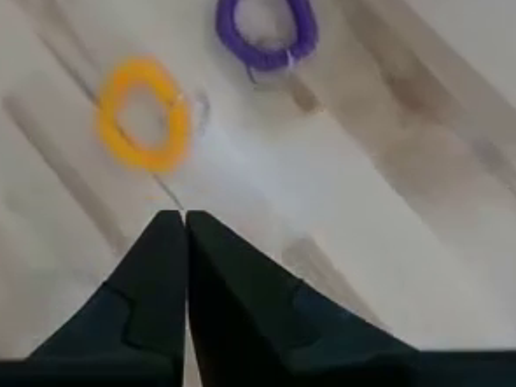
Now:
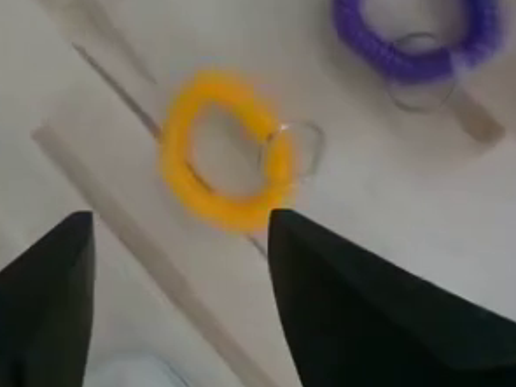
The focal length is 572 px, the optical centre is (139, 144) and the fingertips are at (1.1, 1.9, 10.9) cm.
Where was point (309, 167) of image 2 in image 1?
[199, 128]
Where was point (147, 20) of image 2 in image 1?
[94, 21]
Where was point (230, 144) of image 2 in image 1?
[147, 110]
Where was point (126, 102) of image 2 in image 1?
[74, 79]
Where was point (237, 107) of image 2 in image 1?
[153, 85]
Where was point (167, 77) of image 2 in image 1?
[105, 63]
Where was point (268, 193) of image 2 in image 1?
[171, 146]
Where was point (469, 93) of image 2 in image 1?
[298, 79]
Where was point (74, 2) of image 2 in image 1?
[43, 6]
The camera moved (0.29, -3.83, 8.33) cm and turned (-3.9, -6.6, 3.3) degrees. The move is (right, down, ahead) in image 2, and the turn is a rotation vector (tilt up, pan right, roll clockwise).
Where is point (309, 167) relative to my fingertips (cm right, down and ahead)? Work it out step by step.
Same point in image 1: (199, 128)
Lens distortion: small
Corrected for the turn = (199, 128) rotated by (3.9, 6.6, -3.3) degrees = (265, 83)
Parallax in y = 83 − 167 = -84 px
Pixels from centre = 83 − 144 = -61 px
Depth = (focal length × move down − pixels from centre × move ahead) ÷ parallax = (572 × (-3.83) − (-61) × 8.33) ÷ (-84) = (-2190.76 − (-508.13)) ÷ (-84) = -1682.63 ÷ (-84) = 20.0 cm
Right of the camera = (x − centre x) × depth ÷ focal length = (309 − 139) × 20.0 ÷ 572 = 5.9 cm
Down from the camera = (y − centre y) × depth ÷ focal length = (167 − 144) × 20.0 ÷ 572 = 0.8 cm
Offset = (right, down, depth) − fingertips = (5.9, 0.8, 20.0) − (1.1, 1.9, 10.9) = (4.8, -1.1, 9.1) cm
Would closing now pinch that exact spot? no
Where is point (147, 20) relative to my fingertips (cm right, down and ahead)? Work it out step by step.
Same point in image 1: (94, 21)
Lens distortion: small
Corrected for the turn = (94, 21) rotated by (3.9, 6.6, -3.3) degrees = (152, -19)
Parallax in y = -19 − 20 = -39 px
Pixels from centre = -19 − 144 = -163 px
Depth = (focal length × move down − pixels from centre × move ahead) ÷ parallax = (572 × (-3.83) − (-163) × 8.33) ÷ (-39) = (-2190.76 − (-1357.79)) ÷ (-39) = -832.97 ÷ (-39) = 21.4 cm
Right of the camera = (x − centre x) × depth ÷ focal length = (147 − 139) × 21.4 ÷ 572 = 0.3 cm
Down from the camera = (y − centre y) × depth ÷ focal length = (20 − 144) × 21.4 ÷ 572 = -4.6 cm
Offset = (right, down, depth) − fingertips = (0.3, -4.6, 21.4) − (1.1, 1.9, 10.9) = (-0.8, -6.5, 10.5) cm
Would closing now pinch that exact spot? no
